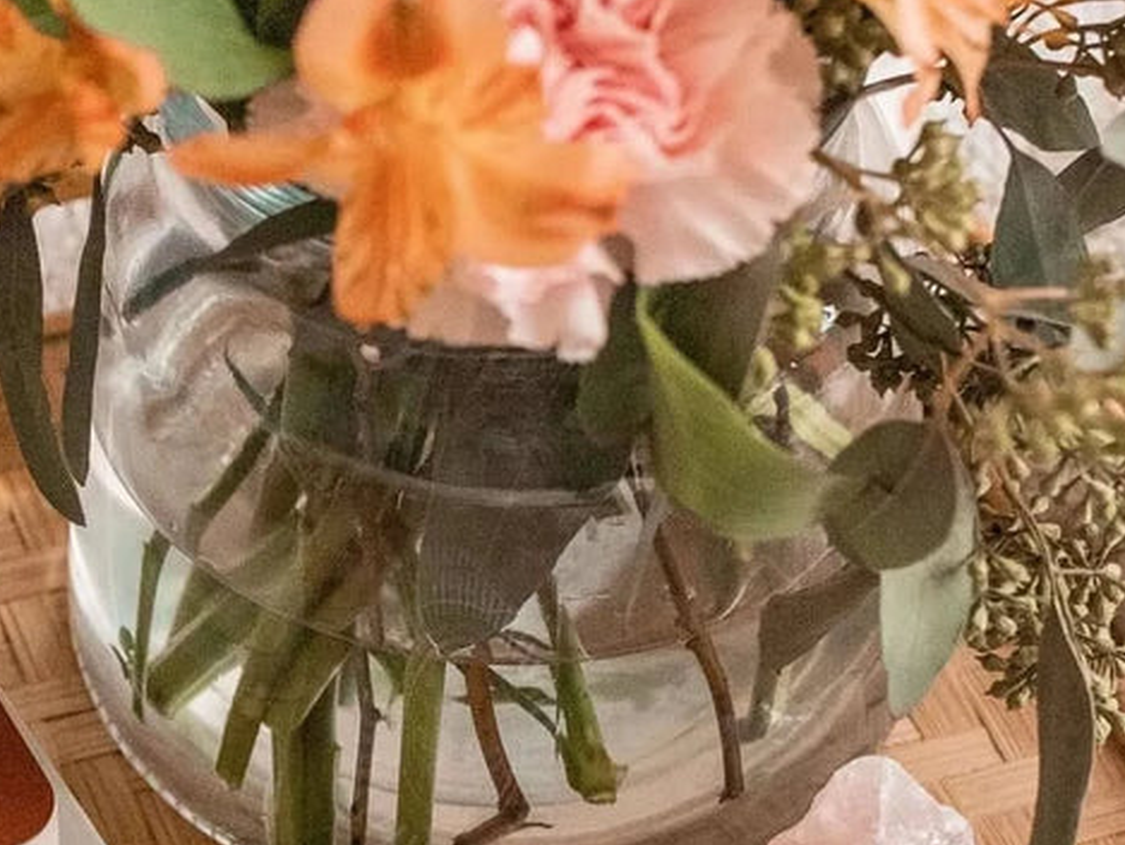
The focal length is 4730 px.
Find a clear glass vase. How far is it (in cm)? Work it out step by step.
Location: (425, 601)
Endpoints: (101, 387), (775, 831)
Size in pixels = √((775 - 101)² + (831 - 387)²) = 807 px
Actual size ≈ 12.6 cm
Depth = focal length · actual size / size in pixels = 4730 · 12.6 / 807 = 73.9 cm
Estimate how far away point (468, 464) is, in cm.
69.2
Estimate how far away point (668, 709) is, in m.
0.747
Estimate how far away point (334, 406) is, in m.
0.697
